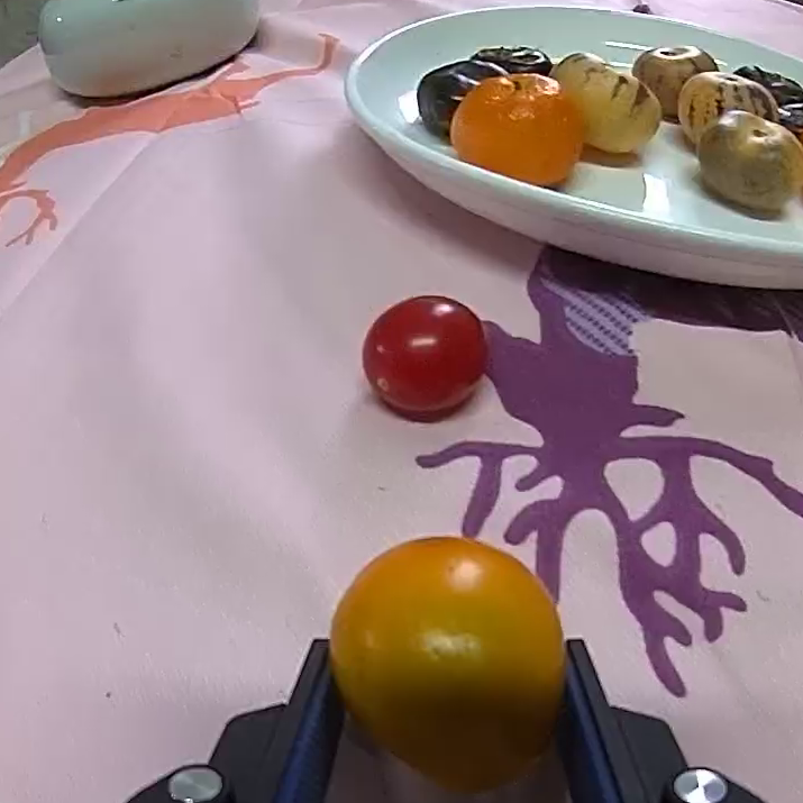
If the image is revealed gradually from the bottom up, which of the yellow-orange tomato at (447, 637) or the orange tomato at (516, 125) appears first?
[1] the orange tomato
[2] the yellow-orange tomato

[2] the yellow-orange tomato

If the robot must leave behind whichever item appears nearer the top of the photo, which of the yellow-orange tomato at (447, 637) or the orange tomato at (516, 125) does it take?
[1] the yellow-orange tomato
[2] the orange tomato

[1] the yellow-orange tomato

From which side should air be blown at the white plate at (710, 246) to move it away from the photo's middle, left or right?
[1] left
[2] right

[1] left

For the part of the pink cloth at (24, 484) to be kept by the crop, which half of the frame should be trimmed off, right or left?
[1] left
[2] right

[2] right

